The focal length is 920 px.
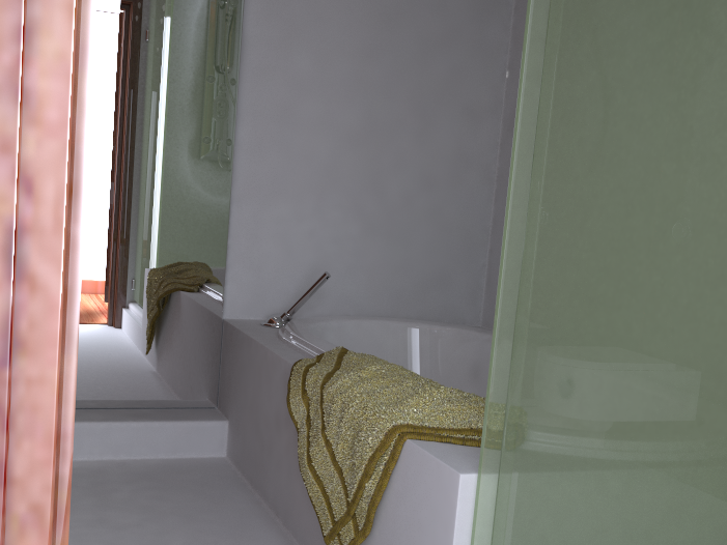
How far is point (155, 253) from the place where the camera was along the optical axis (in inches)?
123

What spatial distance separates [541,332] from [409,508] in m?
0.50

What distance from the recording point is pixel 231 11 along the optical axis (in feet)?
10.3

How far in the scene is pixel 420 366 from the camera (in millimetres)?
3318

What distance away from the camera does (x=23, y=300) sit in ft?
1.43

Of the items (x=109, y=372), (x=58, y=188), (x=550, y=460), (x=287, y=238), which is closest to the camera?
(x=58, y=188)

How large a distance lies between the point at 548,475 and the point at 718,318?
44 centimetres

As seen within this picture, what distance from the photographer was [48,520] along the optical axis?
45cm

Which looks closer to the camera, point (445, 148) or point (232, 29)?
point (232, 29)

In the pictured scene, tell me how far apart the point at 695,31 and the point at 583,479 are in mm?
659

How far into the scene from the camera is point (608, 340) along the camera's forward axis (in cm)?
136

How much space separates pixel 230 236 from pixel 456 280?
918mm

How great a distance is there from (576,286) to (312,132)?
1999 millimetres

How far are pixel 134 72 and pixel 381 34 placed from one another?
91cm

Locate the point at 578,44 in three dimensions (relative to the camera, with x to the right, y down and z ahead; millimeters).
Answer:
(337, -359, 1475)

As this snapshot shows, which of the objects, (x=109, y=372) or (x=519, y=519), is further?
(x=109, y=372)

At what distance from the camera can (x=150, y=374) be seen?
10.3ft

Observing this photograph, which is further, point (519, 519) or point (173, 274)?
point (173, 274)

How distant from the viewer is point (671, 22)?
1.28 metres

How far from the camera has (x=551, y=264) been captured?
4.95ft

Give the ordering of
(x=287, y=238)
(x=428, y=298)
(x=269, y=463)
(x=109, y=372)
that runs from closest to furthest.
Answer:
(x=269, y=463), (x=109, y=372), (x=287, y=238), (x=428, y=298)

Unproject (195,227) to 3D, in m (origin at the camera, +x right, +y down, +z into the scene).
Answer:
(-0.58, -0.16, 3.16)

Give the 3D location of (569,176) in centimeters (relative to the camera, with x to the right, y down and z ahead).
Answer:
(33, -15, 148)
